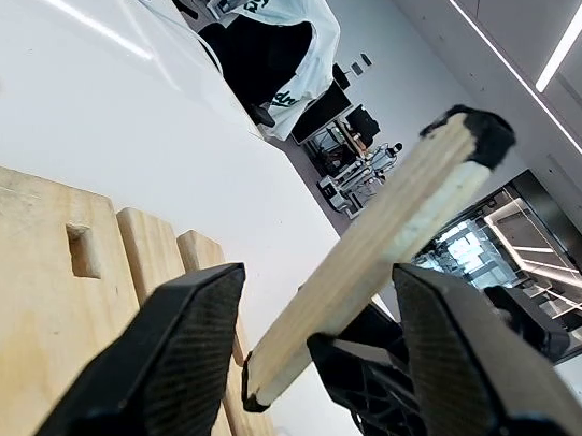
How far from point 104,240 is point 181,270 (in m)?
0.056

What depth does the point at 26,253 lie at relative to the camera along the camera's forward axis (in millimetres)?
167

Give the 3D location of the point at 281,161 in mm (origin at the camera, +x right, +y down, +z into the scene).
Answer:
(-21, -127, 765)

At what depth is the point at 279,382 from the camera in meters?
0.120

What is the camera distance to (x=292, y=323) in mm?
120

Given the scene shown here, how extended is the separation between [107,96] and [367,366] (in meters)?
0.377

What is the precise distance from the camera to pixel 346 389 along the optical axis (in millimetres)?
113

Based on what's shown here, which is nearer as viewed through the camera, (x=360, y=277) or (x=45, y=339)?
(x=360, y=277)

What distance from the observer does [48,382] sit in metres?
0.137

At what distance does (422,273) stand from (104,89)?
392 millimetres

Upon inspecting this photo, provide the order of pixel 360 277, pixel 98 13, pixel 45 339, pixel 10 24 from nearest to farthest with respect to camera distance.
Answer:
pixel 360 277, pixel 45 339, pixel 10 24, pixel 98 13

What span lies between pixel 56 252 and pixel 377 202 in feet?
0.548

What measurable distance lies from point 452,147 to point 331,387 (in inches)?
3.58

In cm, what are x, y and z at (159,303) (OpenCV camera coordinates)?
(-2.7, 1.8, 6.8)

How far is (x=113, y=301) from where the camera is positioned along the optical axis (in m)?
0.184

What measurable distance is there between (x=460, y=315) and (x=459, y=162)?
0.049 m

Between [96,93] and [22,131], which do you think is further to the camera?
[96,93]

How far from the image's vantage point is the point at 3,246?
0.161 metres

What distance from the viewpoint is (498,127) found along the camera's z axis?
91 mm

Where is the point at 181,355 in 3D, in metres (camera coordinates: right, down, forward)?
(-0.021, 0.026, 0.061)

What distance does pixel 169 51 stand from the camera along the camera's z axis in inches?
24.41

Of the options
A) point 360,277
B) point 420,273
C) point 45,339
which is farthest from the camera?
point 45,339

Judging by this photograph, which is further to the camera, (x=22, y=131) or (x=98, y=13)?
(x=98, y=13)
